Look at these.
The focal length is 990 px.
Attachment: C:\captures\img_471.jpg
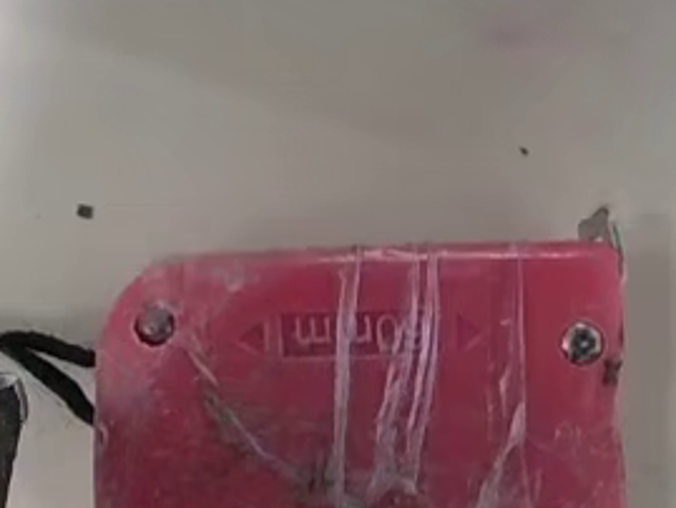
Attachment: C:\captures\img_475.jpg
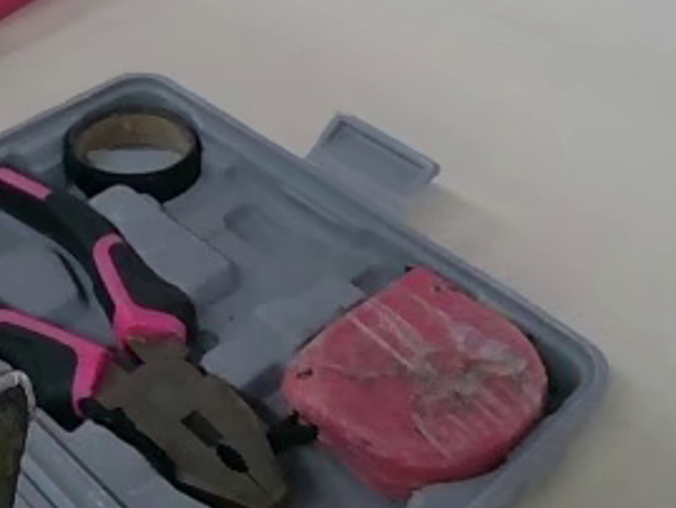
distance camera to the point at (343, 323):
252 millimetres
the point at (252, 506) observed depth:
216 millimetres
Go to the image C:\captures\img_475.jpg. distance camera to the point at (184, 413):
230 millimetres
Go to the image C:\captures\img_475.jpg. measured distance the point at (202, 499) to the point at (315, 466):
29 millimetres
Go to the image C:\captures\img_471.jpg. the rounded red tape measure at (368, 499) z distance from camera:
93 millimetres
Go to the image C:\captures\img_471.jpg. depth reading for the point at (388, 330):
97 millimetres
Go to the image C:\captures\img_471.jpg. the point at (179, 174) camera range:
121 millimetres
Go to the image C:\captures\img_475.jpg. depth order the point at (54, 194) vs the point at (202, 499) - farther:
the point at (54, 194)
